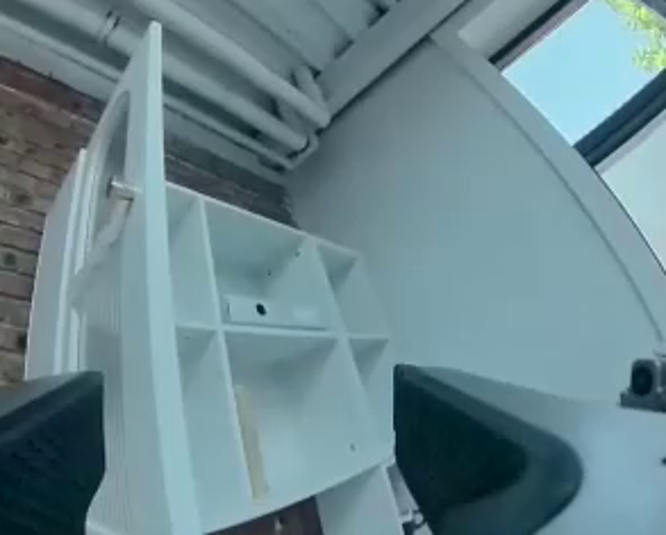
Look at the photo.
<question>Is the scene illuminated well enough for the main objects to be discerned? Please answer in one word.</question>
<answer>Yes</answer>
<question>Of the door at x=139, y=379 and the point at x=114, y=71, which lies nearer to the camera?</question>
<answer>That's the door at x=139, y=379.</answer>
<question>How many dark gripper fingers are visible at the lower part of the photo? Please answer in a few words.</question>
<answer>Two gripper fingers</answer>
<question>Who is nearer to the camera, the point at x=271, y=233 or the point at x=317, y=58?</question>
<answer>The point at x=271, y=233.</answer>
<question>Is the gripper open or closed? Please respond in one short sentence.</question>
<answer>The gripper is open.</answer>
